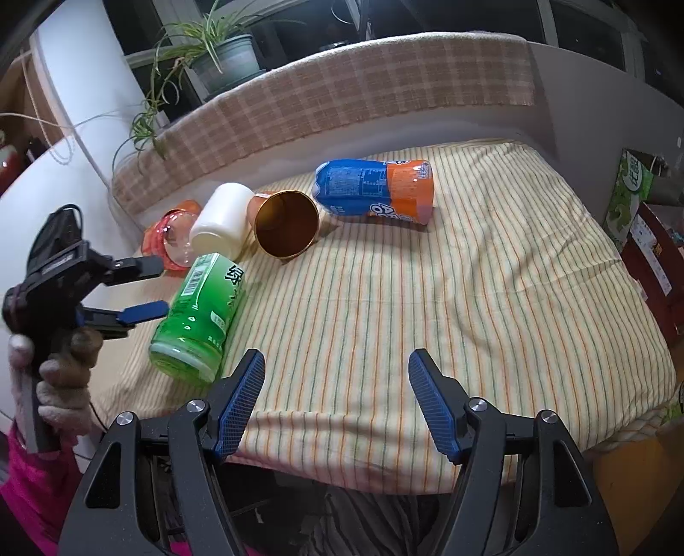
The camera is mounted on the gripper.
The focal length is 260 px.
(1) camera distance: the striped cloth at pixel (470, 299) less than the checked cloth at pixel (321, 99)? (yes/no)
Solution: Yes
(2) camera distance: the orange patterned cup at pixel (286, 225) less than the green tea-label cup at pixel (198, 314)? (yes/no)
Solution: No
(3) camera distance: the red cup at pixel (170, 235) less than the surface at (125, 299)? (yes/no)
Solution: Yes
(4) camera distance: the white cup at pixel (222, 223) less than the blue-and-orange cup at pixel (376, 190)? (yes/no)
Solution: No
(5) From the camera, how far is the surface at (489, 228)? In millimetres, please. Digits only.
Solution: 217
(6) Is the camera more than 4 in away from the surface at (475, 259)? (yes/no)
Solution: Yes
